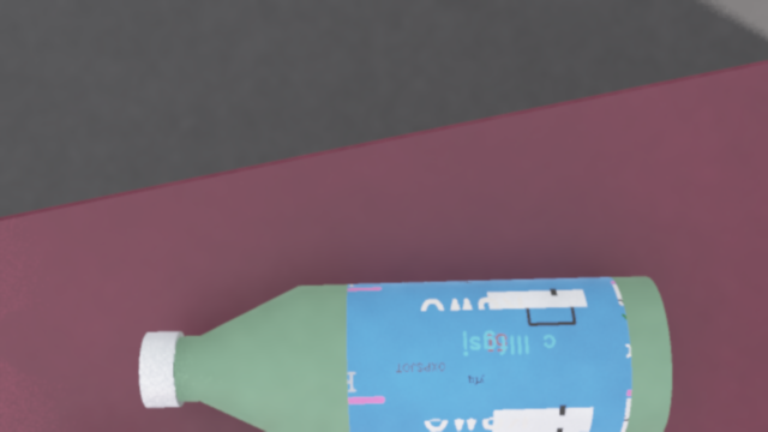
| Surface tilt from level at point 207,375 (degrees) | 26 |
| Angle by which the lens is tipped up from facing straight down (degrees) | 4 |
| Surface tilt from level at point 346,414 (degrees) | 32 |
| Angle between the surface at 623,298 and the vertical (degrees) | 41 |
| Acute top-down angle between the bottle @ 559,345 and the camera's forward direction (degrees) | 89 |
